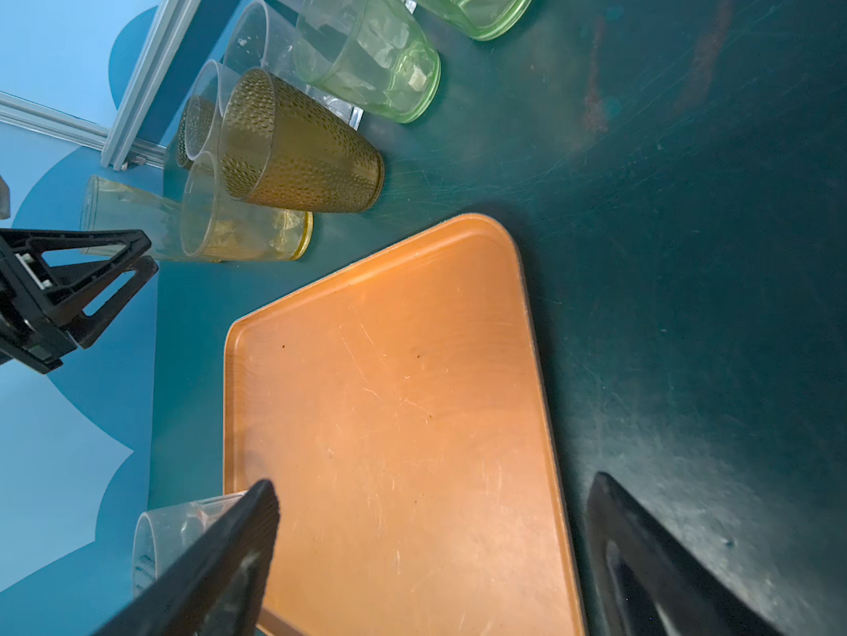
Query: If I push the tall amber tumbler from its right side, will it move away from the centre or toward the centre of the photo?
Result: Away from the centre.
Query: Suppose the tall amber tumbler were carried across to the other side of the gripper. Would the gripper then be to the left of it, as the camera sees it?
Result: Yes.
